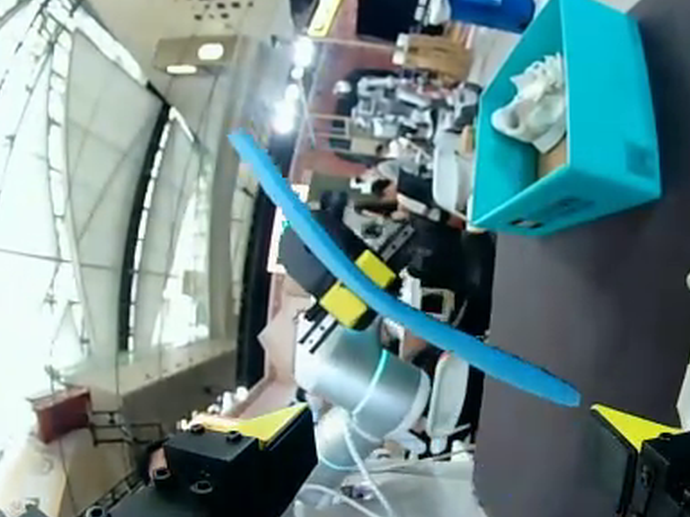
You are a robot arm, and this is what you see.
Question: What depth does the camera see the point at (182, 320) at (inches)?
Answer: Approximately 265.8 in

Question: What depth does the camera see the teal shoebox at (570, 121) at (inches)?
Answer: Approximately 13.2 in

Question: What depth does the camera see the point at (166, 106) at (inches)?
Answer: Approximately 237.3 in

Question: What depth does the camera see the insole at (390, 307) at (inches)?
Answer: Approximately 7.4 in

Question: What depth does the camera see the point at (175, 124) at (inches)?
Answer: Approximately 239.9 in

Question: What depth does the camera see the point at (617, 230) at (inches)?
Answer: Approximately 16.4 in

